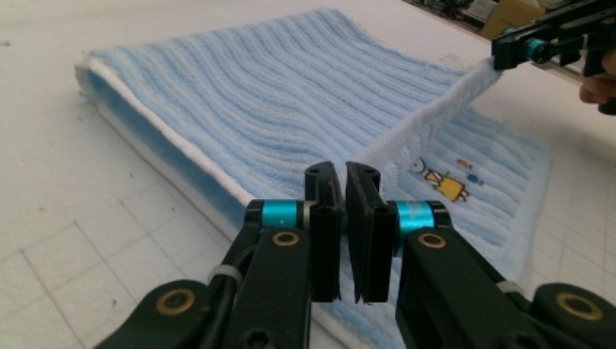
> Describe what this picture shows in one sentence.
A black gripper with teal bands holds part of a light blue striped towel with white edges on a white surface marked with grid lines, while another similar gripper holds the towel at the upper right.
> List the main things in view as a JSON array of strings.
["light blue striped towel", "black gripper in the foreground", "black gripper at the upper right", "white surface with grid lines", "part of a hand"]
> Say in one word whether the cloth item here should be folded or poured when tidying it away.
Folded
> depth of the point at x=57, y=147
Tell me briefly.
The depth is 6.6 in.
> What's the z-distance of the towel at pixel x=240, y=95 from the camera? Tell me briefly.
8.9 in.
